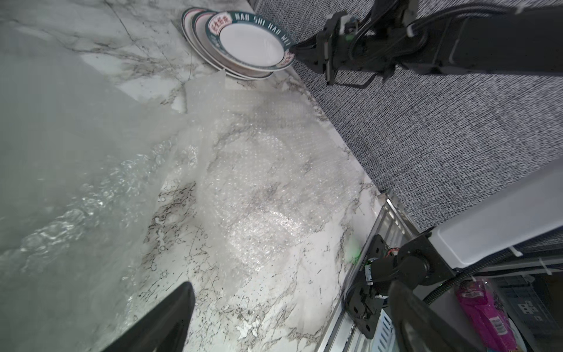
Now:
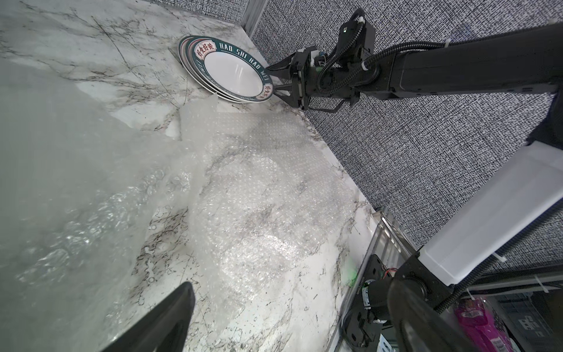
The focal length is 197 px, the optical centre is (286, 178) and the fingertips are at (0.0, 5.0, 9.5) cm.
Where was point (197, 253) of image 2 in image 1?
[205, 226]
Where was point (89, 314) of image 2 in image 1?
[106, 273]
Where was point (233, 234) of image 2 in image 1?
[240, 209]
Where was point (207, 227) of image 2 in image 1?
[214, 201]
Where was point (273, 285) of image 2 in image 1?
[279, 259]
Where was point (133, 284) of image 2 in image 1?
[145, 251]
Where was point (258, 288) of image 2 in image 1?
[264, 260]
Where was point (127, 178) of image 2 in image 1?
[136, 147]
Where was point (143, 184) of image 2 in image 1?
[151, 153]
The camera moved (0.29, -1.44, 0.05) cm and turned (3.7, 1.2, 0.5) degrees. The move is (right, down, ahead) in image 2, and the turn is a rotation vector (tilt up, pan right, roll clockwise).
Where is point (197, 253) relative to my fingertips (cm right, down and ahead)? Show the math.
Same point in image 1: (205, 226)
Lens distortion: small, but non-square pixels can throw off triangulation
Estimated depth ≈ 24.9 cm
Right of the camera ≈ -11.3 cm
Down from the camera ≈ 9.0 cm
Offset = (right, down, depth) - fingertips = (-11.3, 9.0, 24.9) - (0.0, 5.0, 9.5) = (-11.3, 4.0, 15.4) cm
Is that point where the fingertips would close? no
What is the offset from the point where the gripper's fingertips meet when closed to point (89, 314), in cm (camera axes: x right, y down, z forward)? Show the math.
Same point in image 1: (106, 273)
Lens distortion: small, but non-square pixels can throw off triangulation
Estimated depth ≈ 17.7 cm
Right of the camera ≈ -17.8 cm
Down from the camera ≈ 11.4 cm
Offset = (right, down, depth) - fingertips = (-17.8, 11.4, 17.7) - (0.0, 5.0, 9.5) = (-17.8, 6.4, 8.2) cm
Is that point where the fingertips would close? no
